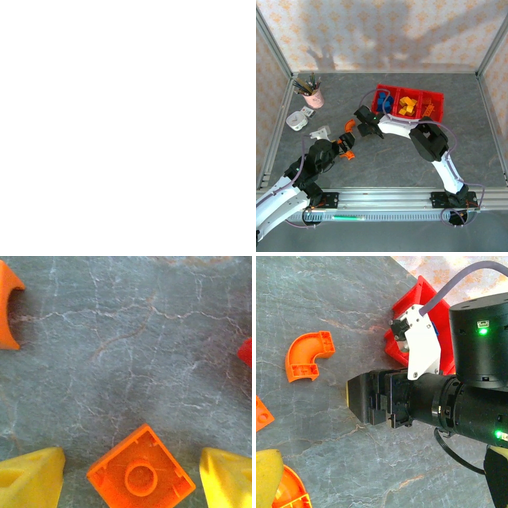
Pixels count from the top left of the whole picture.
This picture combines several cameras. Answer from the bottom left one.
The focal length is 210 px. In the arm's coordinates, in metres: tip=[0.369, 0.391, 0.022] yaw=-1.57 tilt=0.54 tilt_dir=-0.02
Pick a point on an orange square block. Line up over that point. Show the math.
Orange square block: at (141, 474)
Spot straight below the gripper: (131, 457)
Offset right in the picture: about 0.004 m
Offset up in the picture: about -0.006 m
Picture right, in the arm's axes = (cos(yaw), sin(yaw)) = (cos(-1.57), sin(-1.57)) = (0.001, -1.000)
Picture up, in the arm's axes = (-sin(yaw), cos(yaw)) = (1.000, 0.001)
Move = offset right * picture right + offset up * picture up = 0.004 * (0.001, -1.000) + (-0.006) * (1.000, 0.001) = (-0.006, -0.004) m
Goal = tip + move = (0.369, 0.391) + (-0.006, -0.004) = (0.363, 0.387) m
Length of the move = sqrt((-0.006)^2 + (-0.004)^2) = 0.007 m
Already lined up (within 0.02 m)? 0.007 < 0.02, so yes
